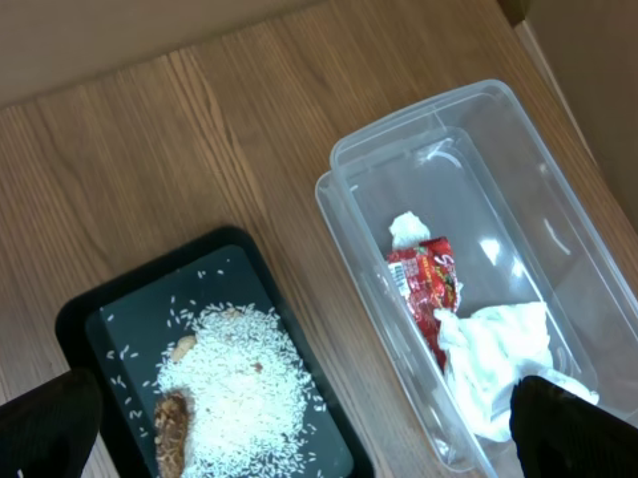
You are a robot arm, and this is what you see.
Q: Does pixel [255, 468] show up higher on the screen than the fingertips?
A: No.
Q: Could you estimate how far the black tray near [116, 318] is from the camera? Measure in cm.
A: 40 cm.
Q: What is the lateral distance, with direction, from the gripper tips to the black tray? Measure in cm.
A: Left by 18 cm.
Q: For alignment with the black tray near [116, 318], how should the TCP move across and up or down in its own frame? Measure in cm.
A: Left by 18 cm, down by 17 cm.
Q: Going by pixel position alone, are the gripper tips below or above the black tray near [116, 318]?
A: Below.
